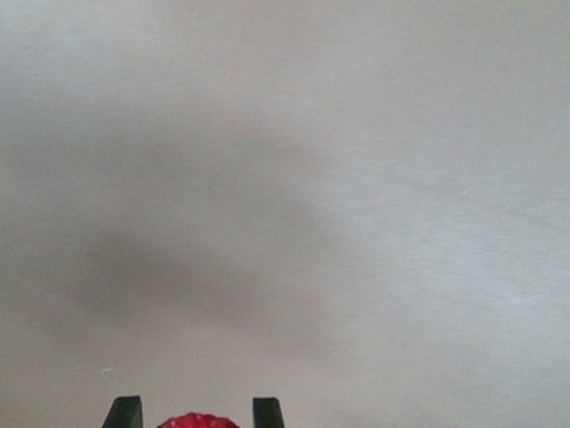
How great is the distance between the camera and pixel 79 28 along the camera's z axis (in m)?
0.266

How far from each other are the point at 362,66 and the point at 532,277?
0.407ft

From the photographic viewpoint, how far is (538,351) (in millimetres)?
270

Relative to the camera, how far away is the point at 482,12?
26.2 cm

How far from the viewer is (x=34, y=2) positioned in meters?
0.266

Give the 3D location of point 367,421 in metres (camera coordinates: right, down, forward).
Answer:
(0.039, 0.099, 0.273)

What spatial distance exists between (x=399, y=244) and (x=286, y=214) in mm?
54

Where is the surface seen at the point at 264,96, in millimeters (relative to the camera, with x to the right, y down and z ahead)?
(-10, -55, 267)

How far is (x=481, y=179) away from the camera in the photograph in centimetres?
26.7

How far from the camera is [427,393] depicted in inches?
10.71

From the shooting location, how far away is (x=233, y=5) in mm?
265

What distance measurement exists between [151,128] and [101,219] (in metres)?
0.051

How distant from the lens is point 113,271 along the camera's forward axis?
273mm

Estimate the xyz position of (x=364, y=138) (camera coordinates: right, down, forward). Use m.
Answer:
(0.036, -0.035, 0.267)

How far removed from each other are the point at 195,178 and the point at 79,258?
0.071 m

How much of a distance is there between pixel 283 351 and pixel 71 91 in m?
0.162

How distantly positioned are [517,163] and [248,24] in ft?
0.455

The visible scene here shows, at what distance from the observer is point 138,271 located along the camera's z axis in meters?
0.272
